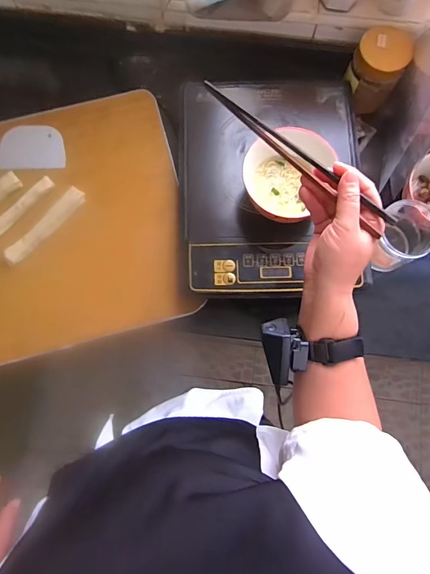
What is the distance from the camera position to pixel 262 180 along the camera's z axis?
21.26 inches

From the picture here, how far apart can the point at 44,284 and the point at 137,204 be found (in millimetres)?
199

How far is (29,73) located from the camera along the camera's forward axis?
669 mm

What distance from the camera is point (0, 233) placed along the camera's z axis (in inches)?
23.37

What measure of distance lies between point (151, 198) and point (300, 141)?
9.48 inches

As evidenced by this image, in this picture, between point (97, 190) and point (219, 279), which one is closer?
point (219, 279)

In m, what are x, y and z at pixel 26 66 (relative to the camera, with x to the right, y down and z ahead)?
(-0.332, -0.389, 0.662)

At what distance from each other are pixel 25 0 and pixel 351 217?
660 millimetres

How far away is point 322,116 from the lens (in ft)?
1.945

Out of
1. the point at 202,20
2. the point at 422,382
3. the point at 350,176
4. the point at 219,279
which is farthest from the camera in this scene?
the point at 422,382

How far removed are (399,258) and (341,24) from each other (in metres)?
0.392

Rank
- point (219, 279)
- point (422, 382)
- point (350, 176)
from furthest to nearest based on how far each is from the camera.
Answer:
point (422, 382)
point (219, 279)
point (350, 176)

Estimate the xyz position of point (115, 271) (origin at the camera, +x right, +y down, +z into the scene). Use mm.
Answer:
(-161, -24, 608)

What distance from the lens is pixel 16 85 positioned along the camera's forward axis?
0.675m

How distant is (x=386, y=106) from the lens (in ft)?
2.168

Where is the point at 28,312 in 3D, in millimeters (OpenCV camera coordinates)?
(-302, 42, 604)

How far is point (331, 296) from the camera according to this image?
0.371 metres

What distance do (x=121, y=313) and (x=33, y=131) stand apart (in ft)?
1.128

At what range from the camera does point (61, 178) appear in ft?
1.996

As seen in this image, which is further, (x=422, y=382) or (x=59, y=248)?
(x=422, y=382)

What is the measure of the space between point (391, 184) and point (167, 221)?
1.238 ft

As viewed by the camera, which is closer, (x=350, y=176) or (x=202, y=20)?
(x=350, y=176)

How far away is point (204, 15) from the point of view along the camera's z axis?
1.909 feet
